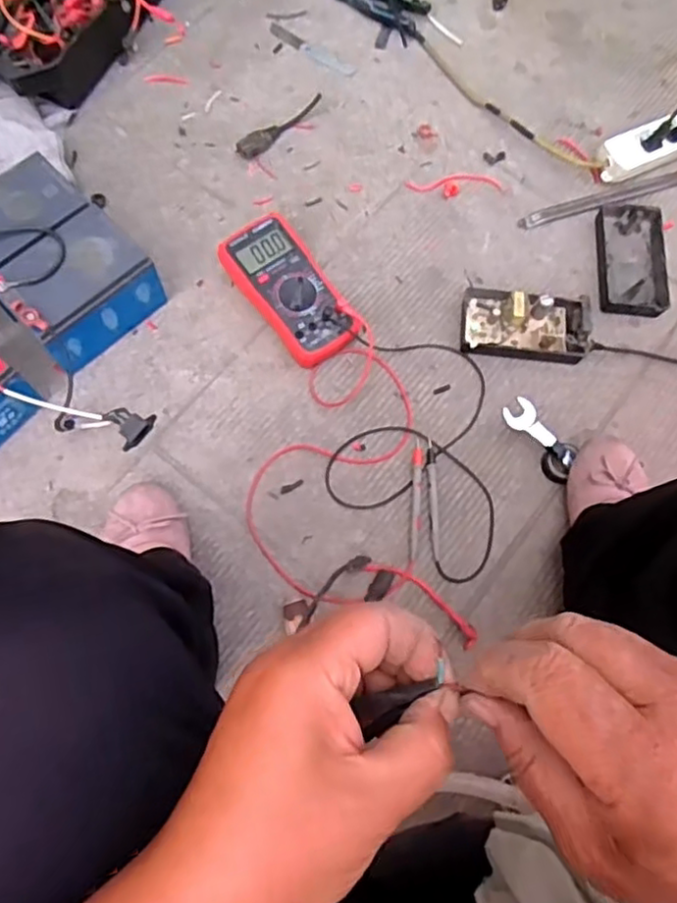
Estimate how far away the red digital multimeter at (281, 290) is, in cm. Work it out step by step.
Edge pixels: (243, 227), (337, 353)
Physical size ≈ 19.3 cm
Size in pixels = √((337 - 243)² + (353 - 227)²) = 157 px
Focal length ≈ 660 px
Distance from the camera = focal length · physical size / size in pixels = 660 · 19.3 / 157 = 81.1 cm
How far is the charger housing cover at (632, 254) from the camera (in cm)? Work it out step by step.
Edge pixels: (630, 204), (639, 316)
Physical size ≈ 14.6 cm
Size in pixels = √((639 - 630)² + (316 - 204)²) = 112 px
Distance from the camera = focal length · physical size / size in pixels = 660 · 14.6 / 112 = 86.0 cm
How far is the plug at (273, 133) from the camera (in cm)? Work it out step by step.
Edge pixels: (239, 155), (321, 98)
Physical size ≈ 13.7 cm
Size in pixels = √((321 - 239)² + (155 - 98)²) = 100 px
Distance from the camera = focal length · physical size / size in pixels = 660 · 13.7 / 100 = 90.4 cm
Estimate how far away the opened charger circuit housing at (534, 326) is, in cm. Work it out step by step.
Edge pixels: (461, 318), (591, 330)
Physical size ≈ 16.0 cm
Size in pixels = √((591 - 461)² + (330 - 318)²) = 131 px
Distance from the camera = focal length · physical size / size in pixels = 660 · 16.0 / 131 = 80.6 cm
